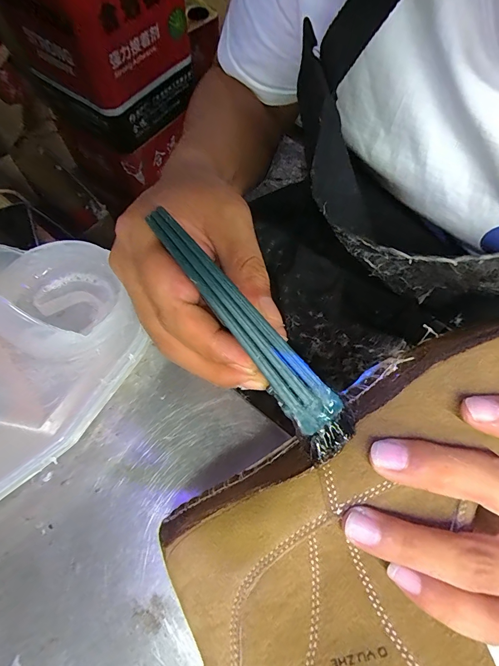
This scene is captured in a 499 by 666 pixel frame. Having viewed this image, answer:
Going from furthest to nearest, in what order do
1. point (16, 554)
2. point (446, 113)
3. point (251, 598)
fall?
point (16, 554)
point (446, 113)
point (251, 598)

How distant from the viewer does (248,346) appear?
0.15 m

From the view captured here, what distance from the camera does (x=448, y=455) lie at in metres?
0.15

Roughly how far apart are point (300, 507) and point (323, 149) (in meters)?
0.19

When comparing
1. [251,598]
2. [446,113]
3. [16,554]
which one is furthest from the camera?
[16,554]

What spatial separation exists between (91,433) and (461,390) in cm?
25.0

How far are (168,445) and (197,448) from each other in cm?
2.2

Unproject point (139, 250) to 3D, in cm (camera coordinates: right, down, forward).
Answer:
(-5.0, -3.7, 15.5)

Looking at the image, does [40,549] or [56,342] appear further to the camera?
[40,549]

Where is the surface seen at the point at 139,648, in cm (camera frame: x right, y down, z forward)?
(-7.1, 20.2, 22.1)

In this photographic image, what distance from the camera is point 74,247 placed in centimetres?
25.1

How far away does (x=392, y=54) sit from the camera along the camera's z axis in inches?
7.96

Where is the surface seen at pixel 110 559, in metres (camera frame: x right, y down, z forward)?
(-0.096, 0.156, 0.238)

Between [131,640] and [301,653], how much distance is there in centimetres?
13.1

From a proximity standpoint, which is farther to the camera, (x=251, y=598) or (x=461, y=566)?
(x=251, y=598)

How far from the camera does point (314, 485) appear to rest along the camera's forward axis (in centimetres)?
16.3

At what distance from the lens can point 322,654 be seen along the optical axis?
153mm

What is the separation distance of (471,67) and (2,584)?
421 mm

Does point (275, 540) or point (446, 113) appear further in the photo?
point (446, 113)

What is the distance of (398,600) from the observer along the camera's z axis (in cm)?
15.5

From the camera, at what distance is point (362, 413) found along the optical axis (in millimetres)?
171

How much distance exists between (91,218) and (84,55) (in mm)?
296

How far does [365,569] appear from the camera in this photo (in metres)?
0.16
